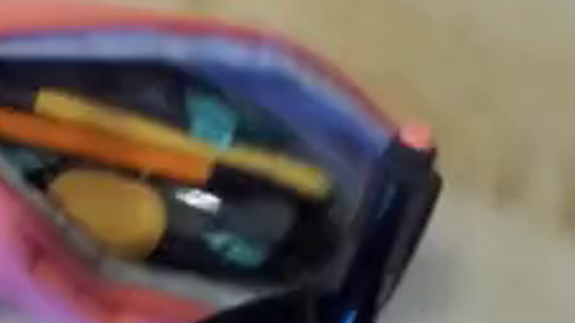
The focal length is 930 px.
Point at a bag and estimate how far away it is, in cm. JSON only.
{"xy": [118, 153], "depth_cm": 32.3}
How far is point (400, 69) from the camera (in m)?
0.39
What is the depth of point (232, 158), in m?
0.34
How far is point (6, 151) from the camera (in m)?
0.32
